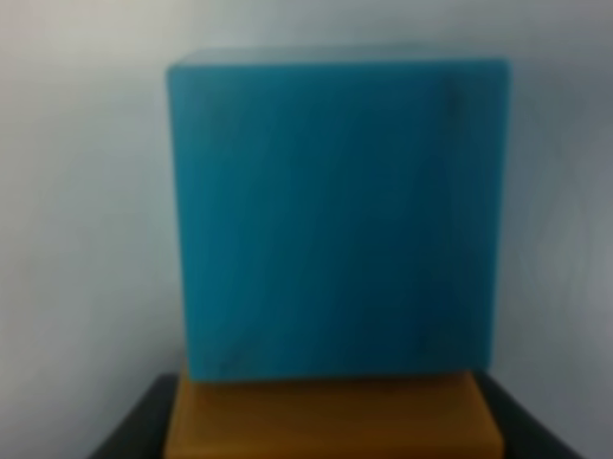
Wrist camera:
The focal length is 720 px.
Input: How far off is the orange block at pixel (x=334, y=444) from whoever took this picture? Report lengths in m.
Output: 0.087 m
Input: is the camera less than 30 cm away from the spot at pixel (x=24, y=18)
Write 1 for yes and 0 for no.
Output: 1
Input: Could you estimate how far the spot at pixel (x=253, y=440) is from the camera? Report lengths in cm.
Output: 8.7 cm
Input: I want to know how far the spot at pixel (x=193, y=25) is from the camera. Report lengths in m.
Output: 0.116 m
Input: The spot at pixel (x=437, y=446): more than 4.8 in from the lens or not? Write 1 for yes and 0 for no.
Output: 0
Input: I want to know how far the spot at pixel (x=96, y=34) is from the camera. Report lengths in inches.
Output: 4.5 in
